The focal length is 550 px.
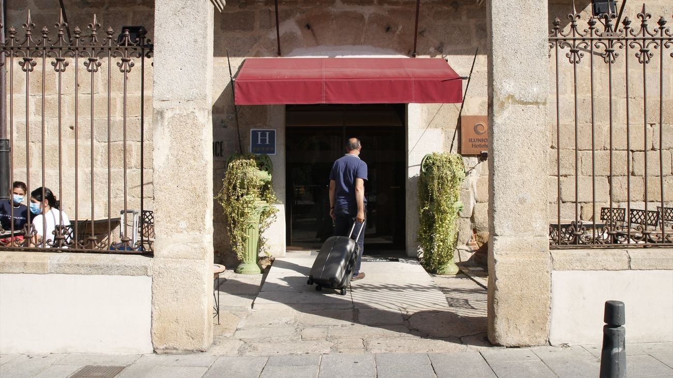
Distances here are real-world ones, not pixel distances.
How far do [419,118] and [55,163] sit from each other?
541 cm

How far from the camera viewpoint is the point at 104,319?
14.8ft

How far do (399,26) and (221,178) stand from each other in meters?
3.51

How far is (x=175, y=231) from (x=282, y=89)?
9.93ft

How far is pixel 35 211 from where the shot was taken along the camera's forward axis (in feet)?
21.4

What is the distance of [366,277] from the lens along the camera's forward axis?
687 centimetres

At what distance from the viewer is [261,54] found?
828 centimetres

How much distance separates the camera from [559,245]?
4.69 m

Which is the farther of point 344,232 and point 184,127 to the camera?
point 344,232

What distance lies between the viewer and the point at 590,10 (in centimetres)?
835

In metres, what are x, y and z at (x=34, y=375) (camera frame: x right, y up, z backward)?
(-2.23, -1.38, -4.08)

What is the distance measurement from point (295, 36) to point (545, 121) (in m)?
4.73

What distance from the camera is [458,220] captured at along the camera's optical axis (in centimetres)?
802

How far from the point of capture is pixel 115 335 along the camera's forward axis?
14.9 feet

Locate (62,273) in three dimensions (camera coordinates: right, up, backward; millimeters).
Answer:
(-2253, -699, -4539)

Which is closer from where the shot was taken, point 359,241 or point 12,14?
point 359,241

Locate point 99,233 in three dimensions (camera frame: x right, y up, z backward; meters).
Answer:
(-3.18, -0.60, -7.38)

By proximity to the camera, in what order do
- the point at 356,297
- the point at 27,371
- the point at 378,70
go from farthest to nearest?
the point at 378,70
the point at 356,297
the point at 27,371

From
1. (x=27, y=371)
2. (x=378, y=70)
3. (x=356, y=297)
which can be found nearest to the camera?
(x=27, y=371)

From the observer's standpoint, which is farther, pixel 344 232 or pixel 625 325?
pixel 344 232

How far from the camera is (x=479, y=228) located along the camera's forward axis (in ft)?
27.2

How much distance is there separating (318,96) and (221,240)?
109 inches

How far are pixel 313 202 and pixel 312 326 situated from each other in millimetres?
3933
